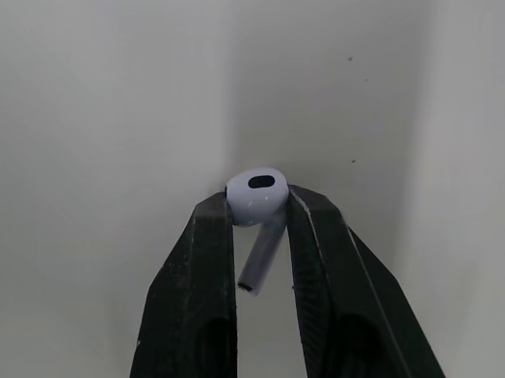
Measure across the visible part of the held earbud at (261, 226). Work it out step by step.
True span: about 2.8 cm
Opposite edges: (254, 169), (267, 272)
Apparent span = sqrt((267 - 254)^2 + (272 - 169)^2) = 104 px
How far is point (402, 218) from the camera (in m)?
0.11
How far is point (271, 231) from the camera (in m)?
0.09
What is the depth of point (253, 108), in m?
0.10
